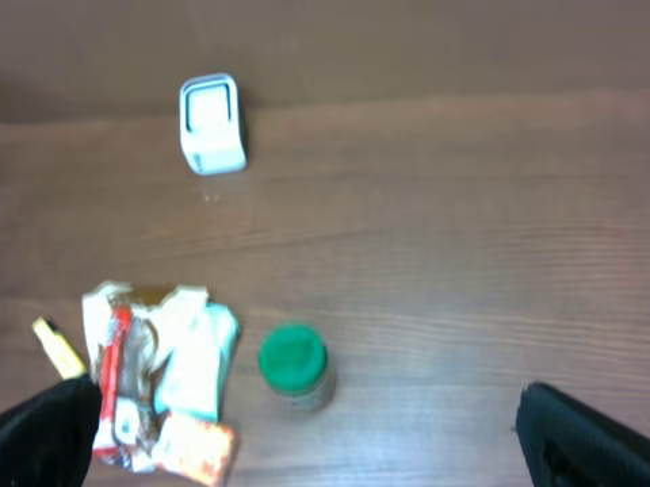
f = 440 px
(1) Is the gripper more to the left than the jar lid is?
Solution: Nope.
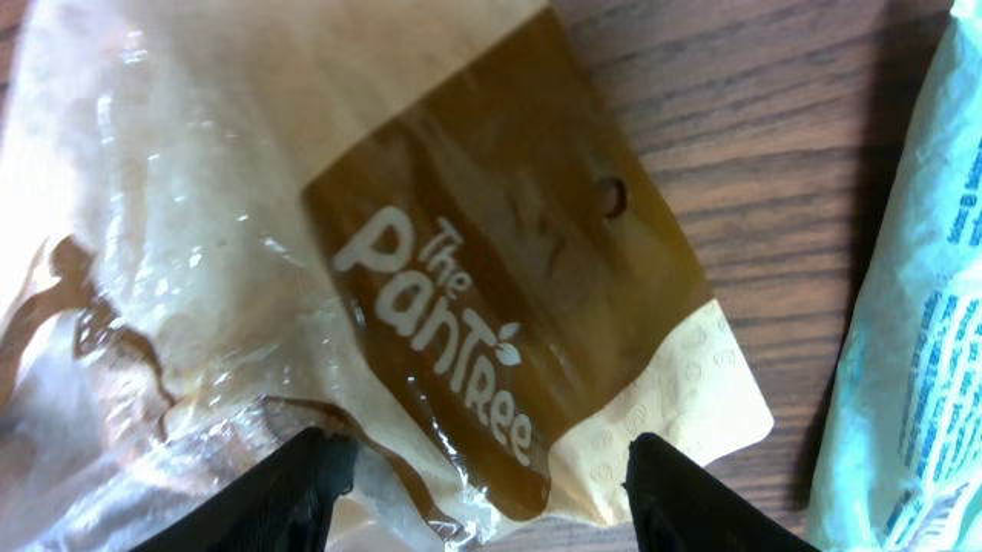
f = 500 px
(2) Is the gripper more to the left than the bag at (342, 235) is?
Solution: Nope.
